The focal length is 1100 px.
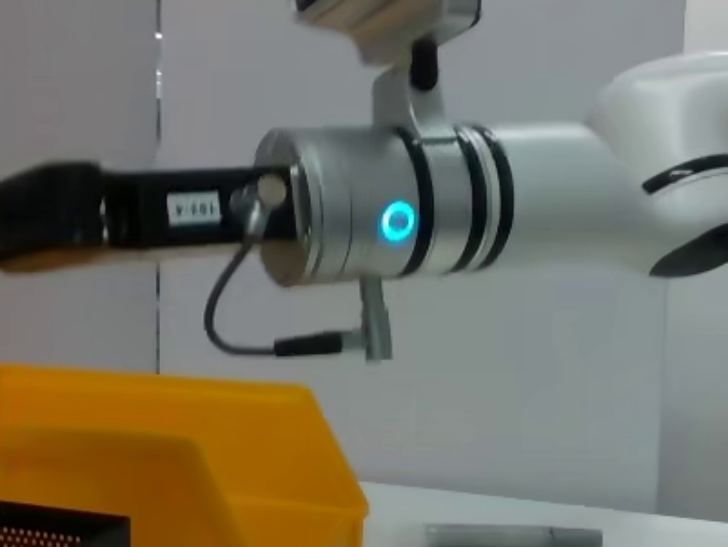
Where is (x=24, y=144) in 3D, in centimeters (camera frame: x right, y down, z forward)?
(-22.7, -8.6, 75.2)

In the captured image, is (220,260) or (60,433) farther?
(220,260)

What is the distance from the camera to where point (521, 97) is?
2.739 feet

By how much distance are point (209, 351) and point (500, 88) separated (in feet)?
1.048

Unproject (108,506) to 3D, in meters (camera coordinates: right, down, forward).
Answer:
(-0.105, 0.095, 0.450)

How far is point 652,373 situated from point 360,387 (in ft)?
0.749

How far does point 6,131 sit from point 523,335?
1.300 ft

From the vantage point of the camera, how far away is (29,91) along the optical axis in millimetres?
756

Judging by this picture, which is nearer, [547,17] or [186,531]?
[186,531]

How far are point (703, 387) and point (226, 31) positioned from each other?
1909 mm

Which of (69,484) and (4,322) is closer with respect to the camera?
(69,484)

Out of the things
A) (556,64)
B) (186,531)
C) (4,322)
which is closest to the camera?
(186,531)

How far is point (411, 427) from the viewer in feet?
2.863

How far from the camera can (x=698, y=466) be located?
8.358 ft

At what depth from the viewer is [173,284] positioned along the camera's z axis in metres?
0.929

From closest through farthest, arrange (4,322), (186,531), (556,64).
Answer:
(186,531) < (4,322) < (556,64)

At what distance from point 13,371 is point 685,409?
2.164 meters

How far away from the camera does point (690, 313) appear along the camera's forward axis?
2.527 m

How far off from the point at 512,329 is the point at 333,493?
0.318 metres

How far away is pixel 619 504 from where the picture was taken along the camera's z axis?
822mm

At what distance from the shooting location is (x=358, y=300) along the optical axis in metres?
0.882

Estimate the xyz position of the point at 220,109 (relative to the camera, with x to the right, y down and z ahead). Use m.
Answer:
(-0.116, -0.132, 0.907)

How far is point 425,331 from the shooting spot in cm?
86.5
